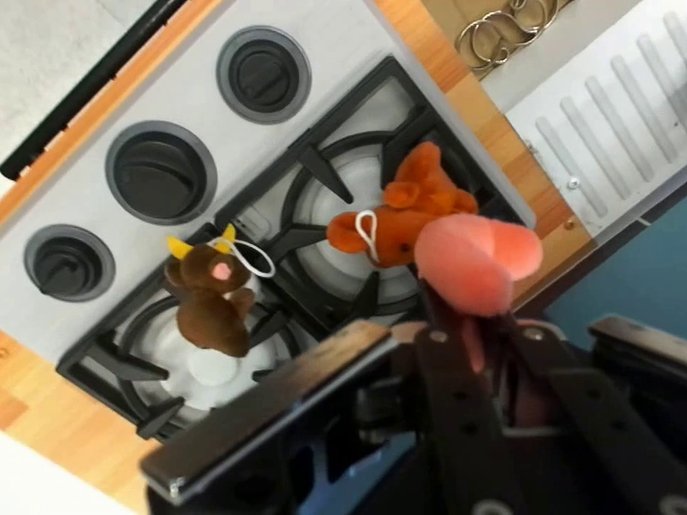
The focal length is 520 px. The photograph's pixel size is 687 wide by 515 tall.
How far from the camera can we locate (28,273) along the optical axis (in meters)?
0.315

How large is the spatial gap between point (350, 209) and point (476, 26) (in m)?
0.181

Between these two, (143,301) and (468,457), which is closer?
(468,457)

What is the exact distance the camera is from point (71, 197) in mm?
299

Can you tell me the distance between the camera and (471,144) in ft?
0.985

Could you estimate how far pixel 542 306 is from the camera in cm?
32.0

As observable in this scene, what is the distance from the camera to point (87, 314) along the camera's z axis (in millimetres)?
328

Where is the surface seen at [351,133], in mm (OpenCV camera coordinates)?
(4, -69, 290)

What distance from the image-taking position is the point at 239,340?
0.936ft

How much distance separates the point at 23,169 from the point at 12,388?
147 millimetres

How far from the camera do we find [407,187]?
26.5 centimetres

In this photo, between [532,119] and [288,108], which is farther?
[532,119]

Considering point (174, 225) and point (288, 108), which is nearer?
point (288, 108)

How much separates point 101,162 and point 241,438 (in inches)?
9.67

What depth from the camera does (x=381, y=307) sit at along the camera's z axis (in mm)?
324

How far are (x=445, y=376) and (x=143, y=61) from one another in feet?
0.835

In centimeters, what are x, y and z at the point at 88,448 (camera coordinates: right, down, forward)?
(-18.2, 13.7, 38.7)

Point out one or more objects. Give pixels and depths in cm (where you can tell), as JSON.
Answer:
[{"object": "pink doll", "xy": [470, 257]}, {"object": "stove", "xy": [211, 121], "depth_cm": 28.7}]
